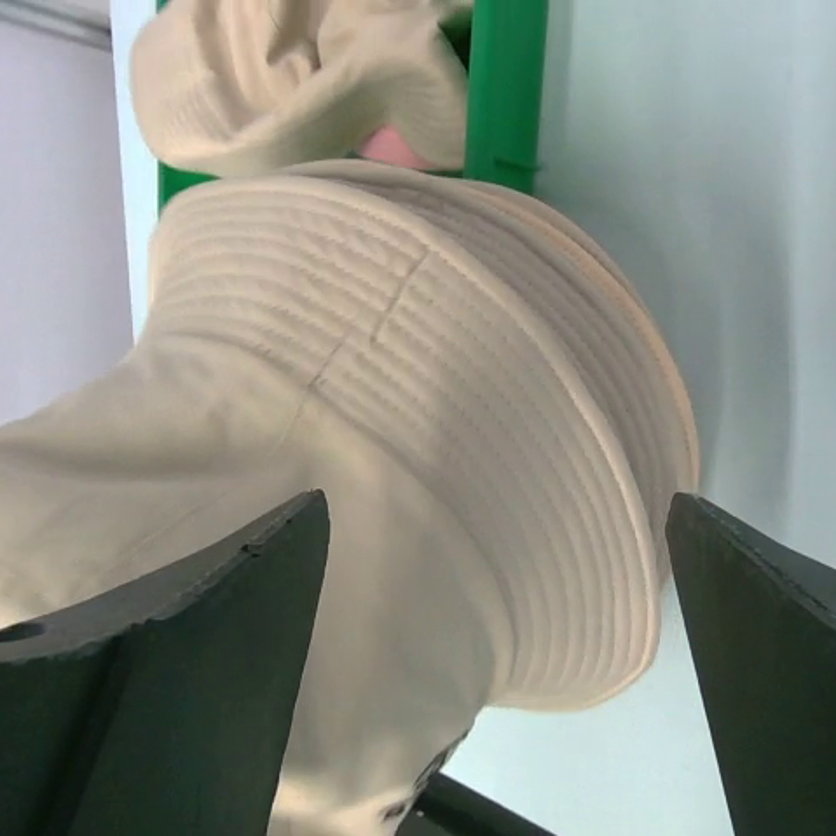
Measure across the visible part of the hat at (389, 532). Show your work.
Actual size ≈ 20.4 cm
Endpoints: (147, 328), (593, 704)
Apparent size = sqrt((593 - 147)^2 + (704 - 328)^2) = 583 px
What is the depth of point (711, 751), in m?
0.344
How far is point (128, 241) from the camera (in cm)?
78.4
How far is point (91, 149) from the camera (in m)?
0.820
